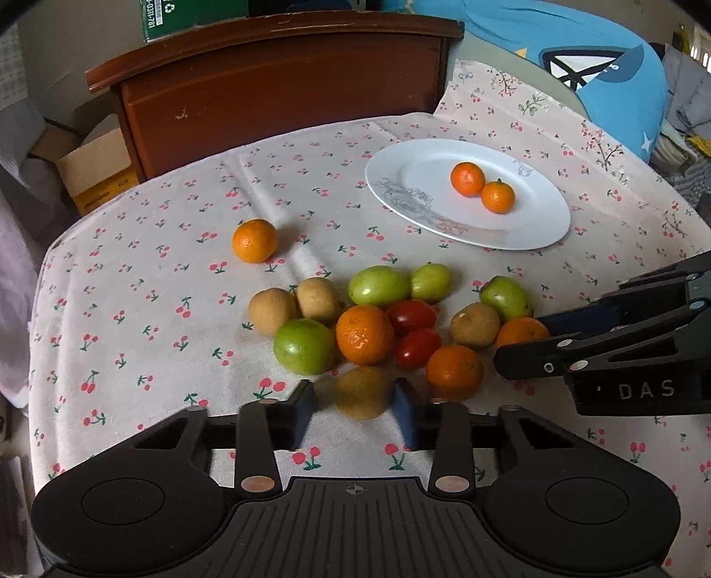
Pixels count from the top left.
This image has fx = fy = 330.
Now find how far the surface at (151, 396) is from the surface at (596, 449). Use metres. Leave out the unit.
0.207
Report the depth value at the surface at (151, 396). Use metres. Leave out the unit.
0.162
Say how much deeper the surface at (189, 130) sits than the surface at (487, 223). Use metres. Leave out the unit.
0.047
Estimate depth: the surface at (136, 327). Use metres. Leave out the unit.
0.194
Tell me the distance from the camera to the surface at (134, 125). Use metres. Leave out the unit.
0.268
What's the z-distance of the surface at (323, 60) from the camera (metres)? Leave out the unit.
0.322
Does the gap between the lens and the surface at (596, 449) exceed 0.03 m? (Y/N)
Y.
